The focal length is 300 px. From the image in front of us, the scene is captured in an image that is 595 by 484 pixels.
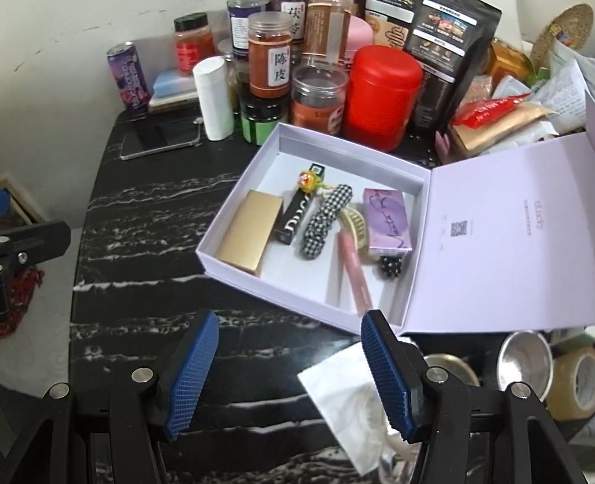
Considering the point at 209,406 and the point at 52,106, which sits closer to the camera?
the point at 209,406

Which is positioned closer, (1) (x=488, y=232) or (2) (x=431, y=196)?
(1) (x=488, y=232)

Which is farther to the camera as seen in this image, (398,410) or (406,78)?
(406,78)

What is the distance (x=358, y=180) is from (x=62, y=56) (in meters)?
0.61

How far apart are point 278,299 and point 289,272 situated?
45mm

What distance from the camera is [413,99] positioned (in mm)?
367

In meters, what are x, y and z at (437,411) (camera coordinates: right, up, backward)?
(0.036, -0.043, -0.062)

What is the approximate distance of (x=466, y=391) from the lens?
67 mm

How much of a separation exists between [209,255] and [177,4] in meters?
0.44

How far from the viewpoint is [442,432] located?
0.05 m

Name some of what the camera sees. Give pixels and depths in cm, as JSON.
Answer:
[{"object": "gold case", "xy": [250, 231], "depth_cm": 32.7}, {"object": "purple carton", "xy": [387, 219], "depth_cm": 34.0}, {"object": "checked scrunchie", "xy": [326, 221], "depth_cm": 34.4}, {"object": "pink tube", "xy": [355, 273], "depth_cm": 29.9}, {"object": "open lilac box", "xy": [269, 291], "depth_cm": 30.1}, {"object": "red canister", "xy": [382, 91], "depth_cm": 35.3}]

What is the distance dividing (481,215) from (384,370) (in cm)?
25.1

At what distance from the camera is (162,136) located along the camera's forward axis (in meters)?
0.46

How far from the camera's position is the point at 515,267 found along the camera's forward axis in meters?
0.21

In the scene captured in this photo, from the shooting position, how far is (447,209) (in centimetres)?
30.6

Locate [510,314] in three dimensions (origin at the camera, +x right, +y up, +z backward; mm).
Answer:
(169, -59, -191)

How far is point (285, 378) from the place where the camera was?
0.29 metres

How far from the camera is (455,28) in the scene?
0.31 m
